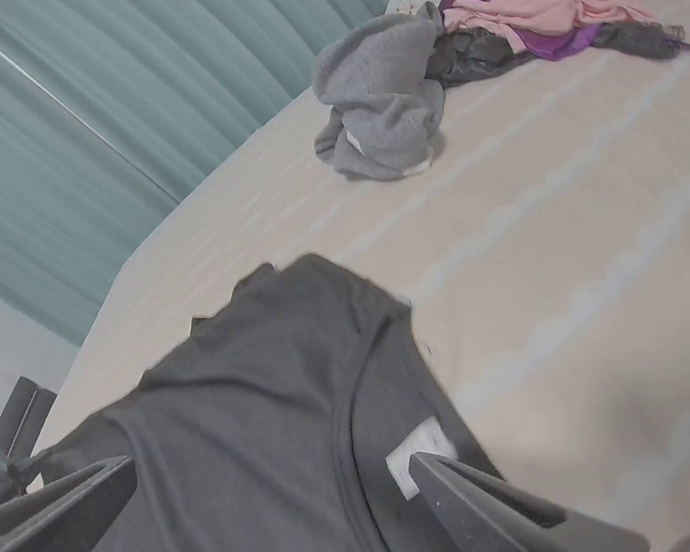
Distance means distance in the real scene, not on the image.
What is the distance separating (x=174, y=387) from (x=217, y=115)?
4.560 feet

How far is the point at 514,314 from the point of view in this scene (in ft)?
0.511

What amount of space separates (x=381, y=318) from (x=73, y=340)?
277.9 cm

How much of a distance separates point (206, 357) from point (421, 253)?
208 mm

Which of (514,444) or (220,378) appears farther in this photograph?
(220,378)

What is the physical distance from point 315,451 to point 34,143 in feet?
6.361

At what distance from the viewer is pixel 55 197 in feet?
3.849

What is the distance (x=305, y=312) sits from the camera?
0.756 ft

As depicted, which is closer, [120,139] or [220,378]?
[220,378]

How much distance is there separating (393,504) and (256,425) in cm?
11.0

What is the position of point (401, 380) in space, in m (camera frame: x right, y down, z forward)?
(0.033, 0.056, 0.162)

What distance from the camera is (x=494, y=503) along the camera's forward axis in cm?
6.0

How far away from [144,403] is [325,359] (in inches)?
9.59

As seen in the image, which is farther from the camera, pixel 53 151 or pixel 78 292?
pixel 78 292

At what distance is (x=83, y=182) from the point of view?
1.199m

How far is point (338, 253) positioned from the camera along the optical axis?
270 mm

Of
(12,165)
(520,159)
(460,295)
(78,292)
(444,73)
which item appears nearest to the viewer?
(460,295)

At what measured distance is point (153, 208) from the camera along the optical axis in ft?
4.636

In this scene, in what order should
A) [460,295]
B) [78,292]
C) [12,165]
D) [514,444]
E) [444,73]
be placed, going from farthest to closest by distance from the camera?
[78,292]
[12,165]
[444,73]
[460,295]
[514,444]

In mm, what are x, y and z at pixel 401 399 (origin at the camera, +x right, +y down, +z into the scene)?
(32, 64, 155)

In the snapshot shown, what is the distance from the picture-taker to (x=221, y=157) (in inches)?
54.29

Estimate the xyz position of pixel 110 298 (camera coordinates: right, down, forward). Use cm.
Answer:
(-88.0, 6.7, 91.4)

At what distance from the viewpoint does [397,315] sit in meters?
0.190
